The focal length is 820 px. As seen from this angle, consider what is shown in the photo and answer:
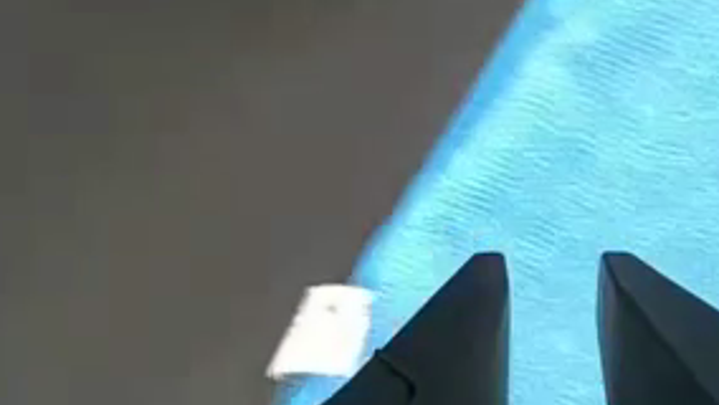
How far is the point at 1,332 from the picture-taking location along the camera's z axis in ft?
0.80

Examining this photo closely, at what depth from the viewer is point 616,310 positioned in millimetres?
91

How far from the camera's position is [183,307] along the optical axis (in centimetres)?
22.8

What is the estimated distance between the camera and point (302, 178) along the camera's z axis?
21.8 cm

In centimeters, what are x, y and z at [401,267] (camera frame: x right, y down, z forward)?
(1.1, 1.6, 21.0)

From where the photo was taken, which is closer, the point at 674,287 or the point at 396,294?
the point at 674,287

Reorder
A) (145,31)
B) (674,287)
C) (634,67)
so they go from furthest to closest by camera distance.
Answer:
(145,31) > (634,67) > (674,287)

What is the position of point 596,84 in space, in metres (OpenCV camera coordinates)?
(0.058, -0.029, 0.195)

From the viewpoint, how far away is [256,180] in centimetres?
22.1

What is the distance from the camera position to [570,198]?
7.79 inches

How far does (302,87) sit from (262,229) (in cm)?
3.9

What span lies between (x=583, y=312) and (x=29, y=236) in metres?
0.15

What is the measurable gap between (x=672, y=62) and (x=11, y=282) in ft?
0.61

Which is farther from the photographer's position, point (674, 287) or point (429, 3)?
point (429, 3)

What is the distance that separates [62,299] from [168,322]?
32 millimetres

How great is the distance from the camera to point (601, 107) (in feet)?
0.64

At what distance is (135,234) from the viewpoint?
23.2 centimetres

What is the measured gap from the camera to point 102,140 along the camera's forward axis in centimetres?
23.4

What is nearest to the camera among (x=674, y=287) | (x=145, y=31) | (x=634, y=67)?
(x=674, y=287)

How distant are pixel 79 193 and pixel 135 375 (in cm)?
5.1

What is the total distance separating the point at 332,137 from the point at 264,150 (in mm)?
19

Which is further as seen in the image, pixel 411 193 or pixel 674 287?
pixel 411 193

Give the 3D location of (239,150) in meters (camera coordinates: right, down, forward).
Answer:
(-0.031, -0.014, 0.222)
